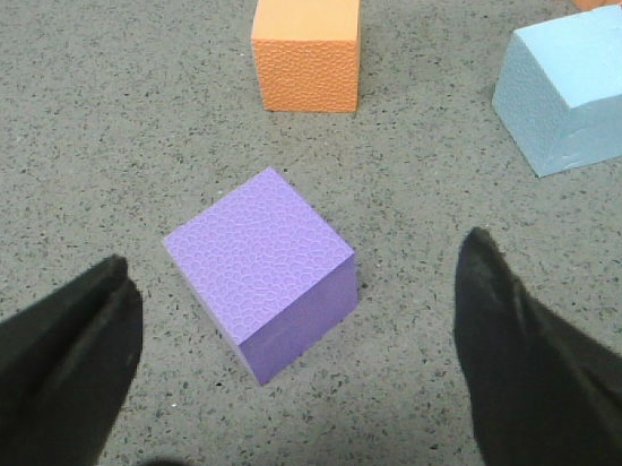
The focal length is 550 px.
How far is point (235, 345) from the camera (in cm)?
21.7
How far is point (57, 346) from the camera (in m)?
0.080
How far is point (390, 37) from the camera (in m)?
0.388
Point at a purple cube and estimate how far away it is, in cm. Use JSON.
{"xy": [269, 269], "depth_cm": 22.6}
